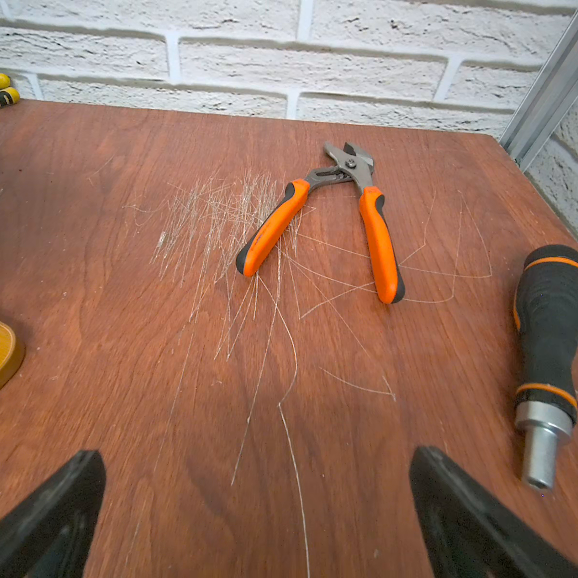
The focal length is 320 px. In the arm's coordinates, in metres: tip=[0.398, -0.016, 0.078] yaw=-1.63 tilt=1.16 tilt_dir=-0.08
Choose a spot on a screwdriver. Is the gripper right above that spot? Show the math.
Screwdriver: pixel (552, 292)
Where the gripper would land: (251, 508)
Offset right in the picture ≈ 0.188 m
Offset up in the picture ≈ 0.109 m
Picture right, in the arm's axes = (cos(yaw), sin(yaw)) = (cos(-1.63), sin(-1.63)) = (-0.059, -0.998)
Picture up, in the arm's axes = (-sin(yaw), cos(yaw)) = (0.998, -0.059)
Move = offset right × picture right + offset up × picture up = 0.188 × (-0.059, -0.998) + 0.109 × (0.998, -0.059) = (0.098, -0.194) m
New position = tip + move = (0.398, -0.016) + (0.098, -0.194) = (0.496, -0.210) m
Distance to move = √(0.098² + (-0.194)²) = 0.217 m
Lined up (within 0.02 m)? 0.217 ≥ 0.02, so no
